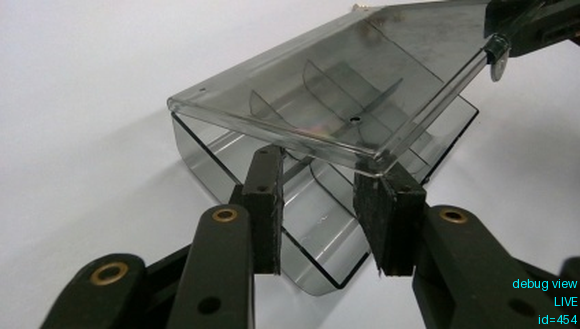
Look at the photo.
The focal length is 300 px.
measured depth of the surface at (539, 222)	0.242 m
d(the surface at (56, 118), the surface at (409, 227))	0.213 m
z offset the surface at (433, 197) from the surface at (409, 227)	0.155 m
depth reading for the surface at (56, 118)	0.185 m
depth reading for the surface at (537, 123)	0.313 m
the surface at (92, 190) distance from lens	0.168 m
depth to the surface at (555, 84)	0.364 m
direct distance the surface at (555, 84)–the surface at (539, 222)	0.227 m
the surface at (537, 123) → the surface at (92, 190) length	0.406 m
